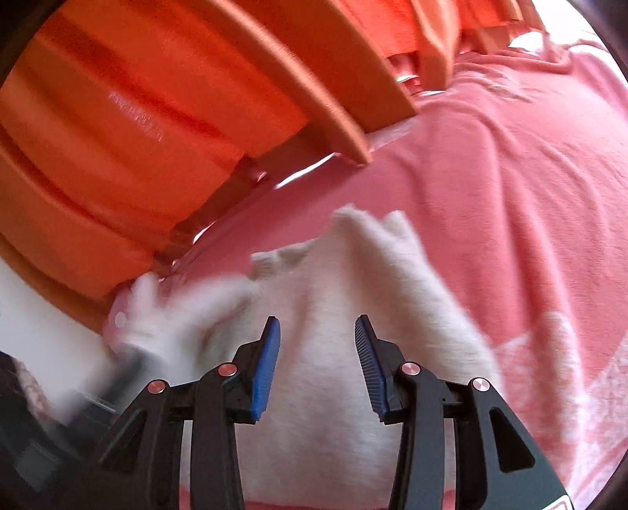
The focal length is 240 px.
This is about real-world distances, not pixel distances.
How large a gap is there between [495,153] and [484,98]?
0.210 meters

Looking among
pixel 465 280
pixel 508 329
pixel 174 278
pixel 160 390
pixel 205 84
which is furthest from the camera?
pixel 174 278

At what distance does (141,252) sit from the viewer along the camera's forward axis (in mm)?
538

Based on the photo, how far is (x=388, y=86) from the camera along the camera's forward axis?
31.3cm

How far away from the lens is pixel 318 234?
1.091 feet

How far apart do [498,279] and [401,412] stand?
16.6 centimetres

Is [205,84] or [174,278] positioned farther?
[174,278]

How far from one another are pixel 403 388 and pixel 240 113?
1.557 feet

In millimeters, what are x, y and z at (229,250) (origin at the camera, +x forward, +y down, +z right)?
(481, -29, -183)

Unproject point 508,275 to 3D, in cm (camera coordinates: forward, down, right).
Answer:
(16.2, 1.0, 16.3)

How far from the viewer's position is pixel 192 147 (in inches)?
16.72

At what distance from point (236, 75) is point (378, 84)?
9.42 inches

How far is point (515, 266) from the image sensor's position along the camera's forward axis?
16.1 cm

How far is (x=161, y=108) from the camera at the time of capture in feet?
1.079

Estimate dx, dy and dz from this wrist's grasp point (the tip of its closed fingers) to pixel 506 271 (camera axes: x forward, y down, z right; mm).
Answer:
(35, -30, 162)

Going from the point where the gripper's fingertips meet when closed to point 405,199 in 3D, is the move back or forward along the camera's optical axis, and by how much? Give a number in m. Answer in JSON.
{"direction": "forward", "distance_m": 0.153}

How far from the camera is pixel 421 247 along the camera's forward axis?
0.232 m

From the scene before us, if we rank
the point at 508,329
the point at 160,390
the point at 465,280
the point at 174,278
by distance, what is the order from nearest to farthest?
the point at 160,390 → the point at 508,329 → the point at 465,280 → the point at 174,278

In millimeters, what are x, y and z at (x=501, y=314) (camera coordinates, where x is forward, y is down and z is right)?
(150, 40, 146)

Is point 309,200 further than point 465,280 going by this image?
Yes

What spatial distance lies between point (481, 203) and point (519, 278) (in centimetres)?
9.8

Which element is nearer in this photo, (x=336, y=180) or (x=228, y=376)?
(x=228, y=376)

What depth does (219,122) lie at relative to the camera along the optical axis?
15.08 inches

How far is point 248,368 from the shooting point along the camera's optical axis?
0.272 ft

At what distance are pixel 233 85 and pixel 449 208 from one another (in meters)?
0.391

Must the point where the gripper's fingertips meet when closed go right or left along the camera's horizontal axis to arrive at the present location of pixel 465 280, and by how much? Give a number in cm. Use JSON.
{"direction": "right", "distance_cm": 12.8}

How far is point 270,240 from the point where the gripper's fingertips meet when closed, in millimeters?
296
